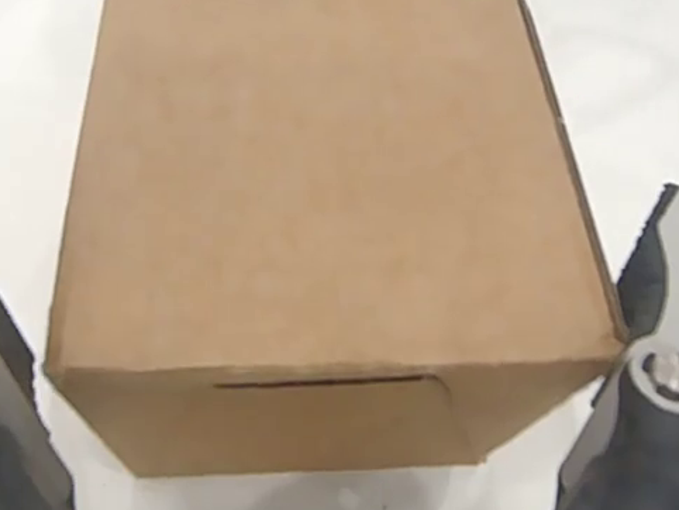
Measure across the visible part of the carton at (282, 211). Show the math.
Physical size ≈ 8.0 cm
Endpoints: (71, 188), (601, 248)
Apparent size = sqrt((601 - 71)^2 + (248 - 188)^2) = 533 px
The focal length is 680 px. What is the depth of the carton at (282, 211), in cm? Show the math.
Distance from the camera = focal length * physical size / apparent size = 680 * 8.0 / 533 = 10.2 cm
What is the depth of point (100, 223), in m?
0.099
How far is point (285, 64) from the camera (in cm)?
11.8
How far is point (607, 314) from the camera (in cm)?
9.4
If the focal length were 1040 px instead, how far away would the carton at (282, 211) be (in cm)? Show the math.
Distance from the camera = focal length * physical size / apparent size = 1040 * 8.0 / 533 = 15.6 cm
